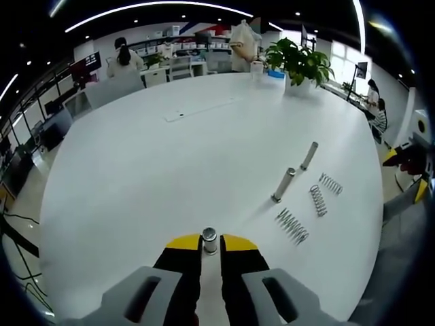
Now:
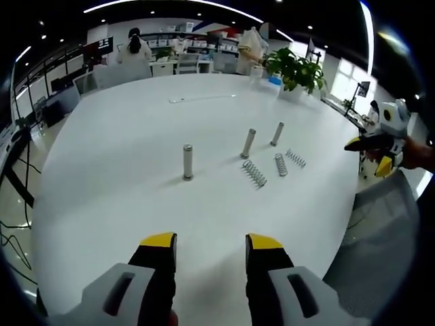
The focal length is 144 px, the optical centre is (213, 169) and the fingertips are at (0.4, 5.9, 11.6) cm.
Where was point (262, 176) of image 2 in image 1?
[300, 226]
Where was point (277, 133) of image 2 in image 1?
[309, 155]
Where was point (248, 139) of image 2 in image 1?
[283, 181]
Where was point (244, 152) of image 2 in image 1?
[277, 195]
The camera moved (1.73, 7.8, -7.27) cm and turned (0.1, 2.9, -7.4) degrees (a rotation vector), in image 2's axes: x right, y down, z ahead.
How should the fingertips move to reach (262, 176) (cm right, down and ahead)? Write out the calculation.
Same point in image 1: (300, 226)
Lens distortion: too large to triangulate
Estimated depth ≈ 23.9 cm
Right of the camera ≈ 8.4 cm
Down from the camera ≈ 1.3 cm
From the fingertips = (right, down, depth) - fingertips = (8.4, 1.3, 23.9) - (0.4, 5.9, 11.6) = (8.0, -4.6, 12.3) cm
Would the fingertips close on that exact spot? no
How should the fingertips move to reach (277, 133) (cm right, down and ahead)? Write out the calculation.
Same point in image 1: (309, 155)
Lens distortion: too large to triangulate
Estimated depth ≈ 29.2 cm
Right of the camera ≈ 14.3 cm
Down from the camera ≈ -8.0 cm
From the fingertips = (right, down, depth) - fingertips = (14.3, -8.0, 29.2) - (0.4, 5.9, 11.6) = (13.9, -13.9, 17.6) cm
Would the fingertips close on that exact spot? no
